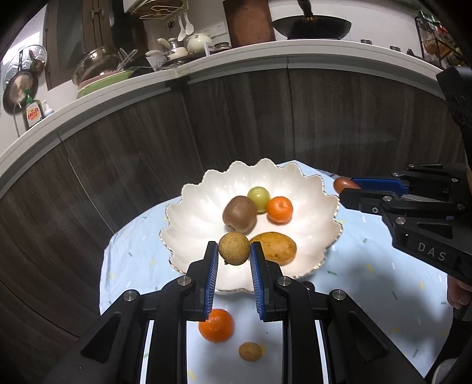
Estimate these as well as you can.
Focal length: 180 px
If you moved straight from the lens to each object at the same pace, which trip, to the yellow-brown mango or the round tan longan seen at (234, 248), would be quicker?
The round tan longan
If the robot turns its camera a little to the right, does the pale blue cloth seen at (369, 265) move toward the middle of the view?
Yes
Flicking between left and right images of a stereo camera here, which would appear to jump less: the kiwi or the round tan longan seen at (234, 248)?
The kiwi
